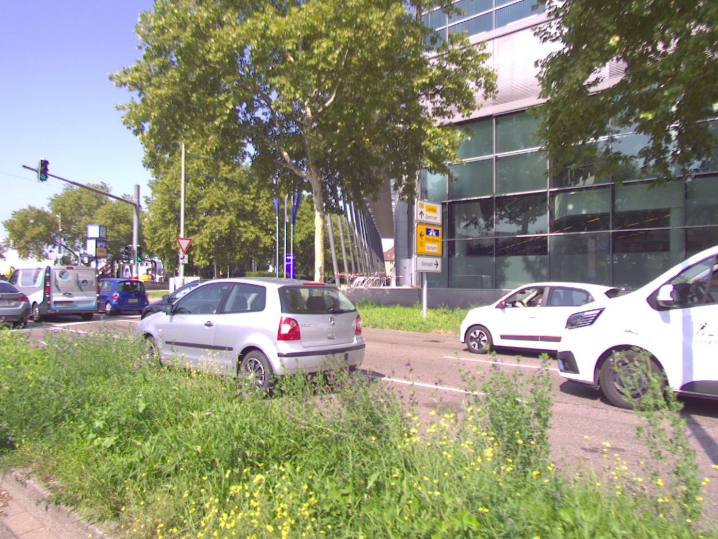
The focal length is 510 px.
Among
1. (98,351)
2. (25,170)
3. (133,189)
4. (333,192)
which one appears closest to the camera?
(98,351)

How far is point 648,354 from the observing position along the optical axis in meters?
6.01

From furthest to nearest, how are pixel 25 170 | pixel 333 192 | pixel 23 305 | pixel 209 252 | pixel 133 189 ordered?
pixel 209 252 → pixel 133 189 → pixel 333 192 → pixel 25 170 → pixel 23 305

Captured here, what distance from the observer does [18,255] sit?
79.2m

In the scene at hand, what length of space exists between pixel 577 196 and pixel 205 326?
28.3m

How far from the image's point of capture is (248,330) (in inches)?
241

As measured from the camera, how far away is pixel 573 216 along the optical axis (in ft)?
96.2

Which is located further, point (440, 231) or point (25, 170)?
point (25, 170)

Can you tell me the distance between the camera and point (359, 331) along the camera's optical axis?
6.74m

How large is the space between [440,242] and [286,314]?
12.1 metres

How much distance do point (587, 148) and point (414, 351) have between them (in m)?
7.29

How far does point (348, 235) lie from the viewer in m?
53.2

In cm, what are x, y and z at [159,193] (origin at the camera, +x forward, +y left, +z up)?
(4634, 1799, 669)

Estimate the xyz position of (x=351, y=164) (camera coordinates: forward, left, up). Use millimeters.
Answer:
(23320, 345, 4630)

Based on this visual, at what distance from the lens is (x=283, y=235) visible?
54.4 metres

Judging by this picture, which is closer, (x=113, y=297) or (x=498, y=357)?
(x=498, y=357)

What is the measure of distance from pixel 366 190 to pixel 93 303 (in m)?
11.8

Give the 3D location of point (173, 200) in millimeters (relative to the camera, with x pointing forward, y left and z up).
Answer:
(47247, 17048, 6186)

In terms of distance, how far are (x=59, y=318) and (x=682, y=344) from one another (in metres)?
18.5

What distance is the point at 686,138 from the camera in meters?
15.0

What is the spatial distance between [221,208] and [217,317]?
4393 cm

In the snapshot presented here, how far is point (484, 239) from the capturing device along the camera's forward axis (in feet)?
82.9

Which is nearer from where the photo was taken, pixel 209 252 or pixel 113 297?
pixel 113 297
